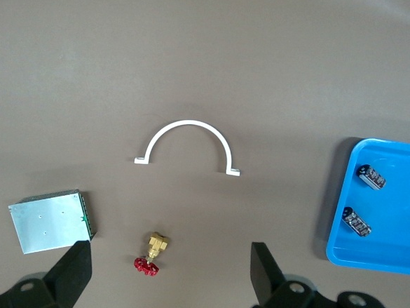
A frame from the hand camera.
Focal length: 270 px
For alignment with the grey metal box at pixel (50, 219), is a left correction of the hand required? yes
How far do you have to raise or lower the gripper, in its own frame, to point straight at the white curved clip at pixel (187, 123)? up 0.089 m
Determine, in the wrist camera frame, whether the TCP must shift up or down to point straight at the red handle at pixel (147, 266). down
Is the gripper currently to the right of the red handle at pixel (147, 266), so that it must move left? yes
